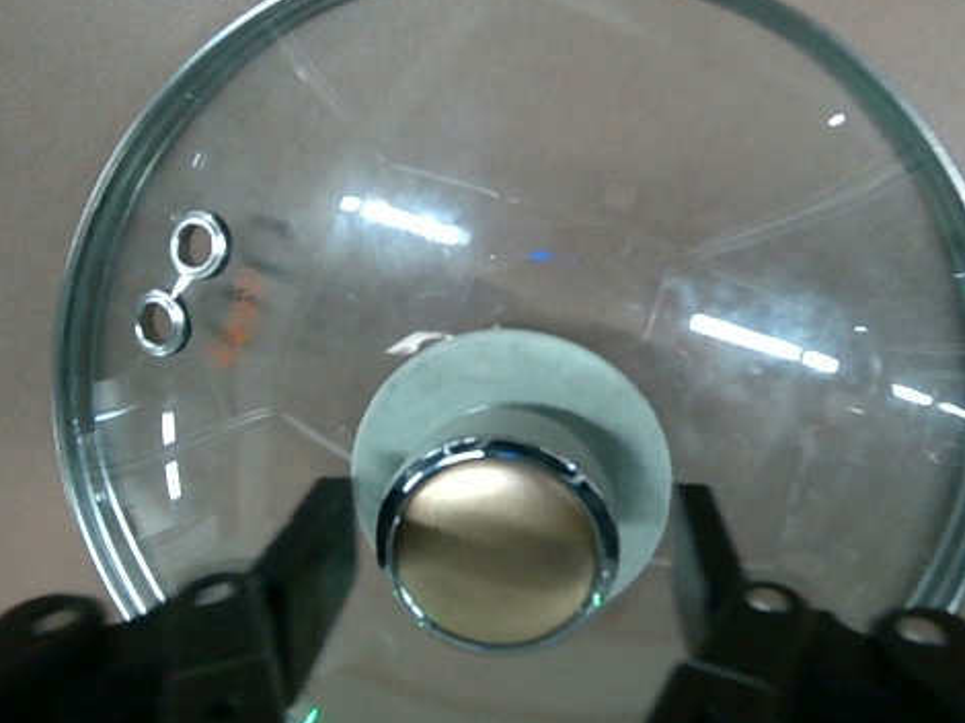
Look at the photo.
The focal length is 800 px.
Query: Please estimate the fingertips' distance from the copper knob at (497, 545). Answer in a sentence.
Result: The straight-line distance between the gripper tips and the copper knob at (497, 545) is 29mm.
